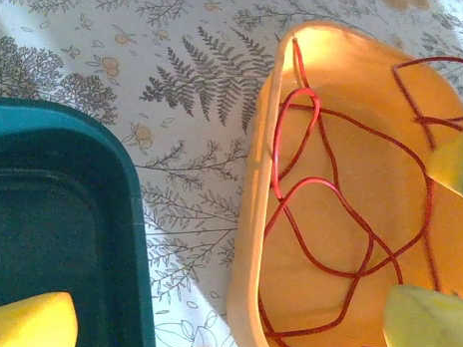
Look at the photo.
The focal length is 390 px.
Check the distance from my fingertips to the orange bin near (241,266).
4.8 inches.
the depth at the teal bin near (134,256)?
6.9 inches.
What's the lateral misalignment of the teal bin near (134,256) relative to the jaws?
1.6 inches to the left.
